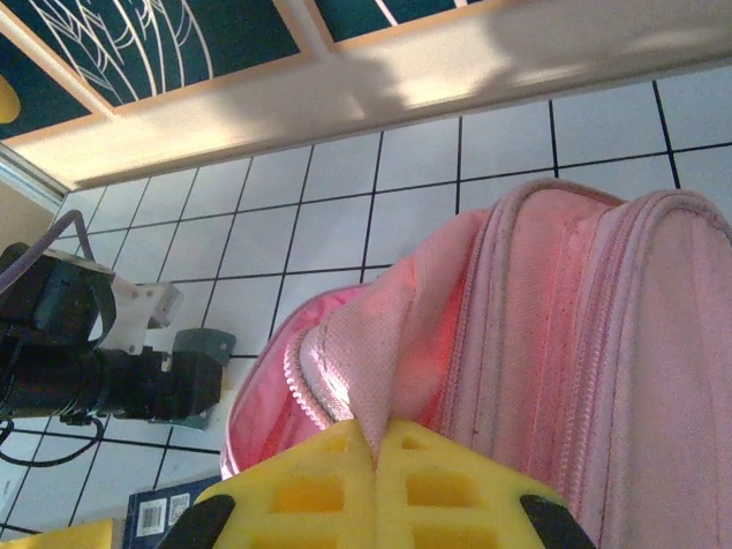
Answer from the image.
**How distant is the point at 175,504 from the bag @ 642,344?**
17.6 inches or so.

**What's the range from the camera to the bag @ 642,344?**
The bag @ 642,344 sits about 4.7 inches away.

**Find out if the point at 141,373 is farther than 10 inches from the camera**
yes

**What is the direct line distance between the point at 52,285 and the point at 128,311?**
It comes to 4.0 inches.

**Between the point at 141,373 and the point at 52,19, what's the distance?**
Close to 17.3 inches.

